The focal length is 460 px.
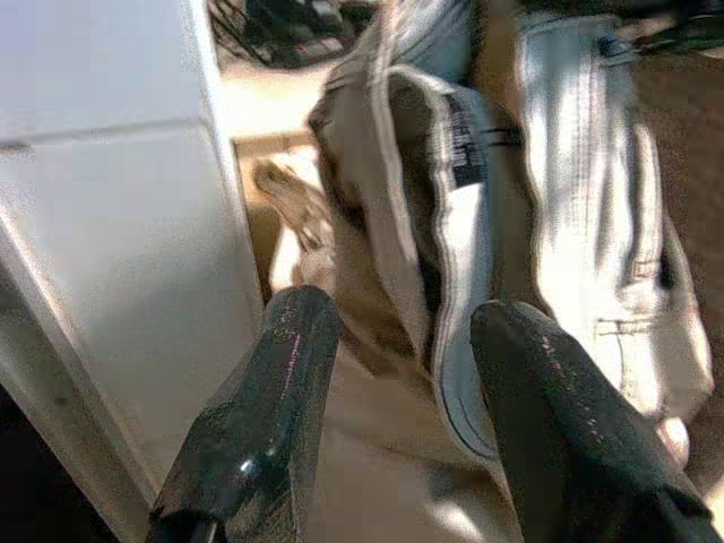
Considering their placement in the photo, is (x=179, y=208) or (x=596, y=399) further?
(x=179, y=208)

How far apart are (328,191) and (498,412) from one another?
0.204 meters

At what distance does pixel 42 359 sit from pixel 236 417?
34.1cm

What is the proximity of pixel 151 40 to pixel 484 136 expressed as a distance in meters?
0.185

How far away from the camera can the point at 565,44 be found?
0.658 ft

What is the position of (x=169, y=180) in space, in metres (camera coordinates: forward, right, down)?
(0.294, -0.126, -0.059)

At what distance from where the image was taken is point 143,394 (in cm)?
39.2

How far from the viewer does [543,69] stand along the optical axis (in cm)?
20.1

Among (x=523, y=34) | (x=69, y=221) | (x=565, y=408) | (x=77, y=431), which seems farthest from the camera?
(x=77, y=431)

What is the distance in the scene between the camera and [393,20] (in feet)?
0.686

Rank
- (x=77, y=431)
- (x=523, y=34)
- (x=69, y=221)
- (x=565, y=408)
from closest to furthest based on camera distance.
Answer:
1. (x=565, y=408)
2. (x=523, y=34)
3. (x=69, y=221)
4. (x=77, y=431)

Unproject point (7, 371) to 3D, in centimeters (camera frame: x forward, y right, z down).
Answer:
(32.7, -25.6, 7.1)

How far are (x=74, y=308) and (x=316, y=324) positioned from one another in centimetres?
30.7

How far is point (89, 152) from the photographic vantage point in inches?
10.54

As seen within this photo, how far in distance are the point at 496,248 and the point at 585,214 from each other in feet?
0.147

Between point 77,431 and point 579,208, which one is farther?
point 77,431

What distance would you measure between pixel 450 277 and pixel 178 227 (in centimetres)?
20.4

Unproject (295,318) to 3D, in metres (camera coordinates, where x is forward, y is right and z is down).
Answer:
(0.083, -0.013, 0.008)

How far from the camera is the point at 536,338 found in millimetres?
78

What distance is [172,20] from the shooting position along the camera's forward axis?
24.6cm

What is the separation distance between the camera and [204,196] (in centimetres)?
31.0

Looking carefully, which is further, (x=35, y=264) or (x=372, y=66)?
(x=35, y=264)

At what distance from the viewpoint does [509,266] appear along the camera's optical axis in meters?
0.210
